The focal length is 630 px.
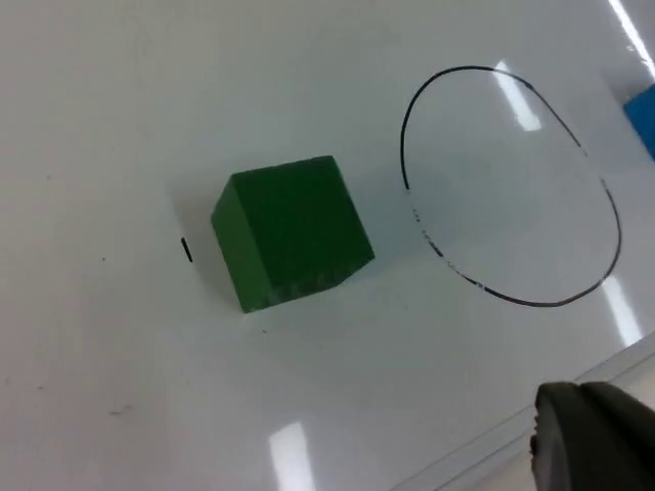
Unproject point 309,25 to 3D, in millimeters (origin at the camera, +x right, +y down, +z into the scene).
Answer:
(-13, -137, 373)

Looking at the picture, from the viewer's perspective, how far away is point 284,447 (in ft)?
0.923

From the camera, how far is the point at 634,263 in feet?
1.292

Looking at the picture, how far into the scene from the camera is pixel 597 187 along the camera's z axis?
40.7 cm

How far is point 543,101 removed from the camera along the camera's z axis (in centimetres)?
41.9

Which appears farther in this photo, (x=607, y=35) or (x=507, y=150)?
(x=607, y=35)

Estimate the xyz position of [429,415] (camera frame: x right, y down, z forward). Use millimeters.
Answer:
(48, 78, 310)

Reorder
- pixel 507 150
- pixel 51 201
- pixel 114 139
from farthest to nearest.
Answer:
pixel 507 150
pixel 114 139
pixel 51 201

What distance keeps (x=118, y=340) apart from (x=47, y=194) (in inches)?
2.92

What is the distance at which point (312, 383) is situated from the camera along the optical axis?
29.6 centimetres

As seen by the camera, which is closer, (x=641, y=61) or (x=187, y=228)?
(x=187, y=228)

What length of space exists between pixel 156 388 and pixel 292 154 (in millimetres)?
140

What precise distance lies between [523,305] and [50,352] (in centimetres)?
24.3

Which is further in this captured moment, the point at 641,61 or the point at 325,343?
the point at 641,61

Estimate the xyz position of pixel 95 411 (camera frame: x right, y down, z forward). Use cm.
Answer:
(-9.7, 6.4, 26.0)

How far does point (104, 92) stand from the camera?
313mm

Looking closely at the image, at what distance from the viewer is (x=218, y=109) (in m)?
0.331

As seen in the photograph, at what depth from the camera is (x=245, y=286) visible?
0.279 metres

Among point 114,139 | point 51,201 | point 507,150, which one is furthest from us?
point 507,150

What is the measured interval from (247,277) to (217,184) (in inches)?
2.57

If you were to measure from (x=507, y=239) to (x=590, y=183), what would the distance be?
84mm

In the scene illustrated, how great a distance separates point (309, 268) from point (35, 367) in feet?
0.391

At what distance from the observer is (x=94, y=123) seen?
305 mm
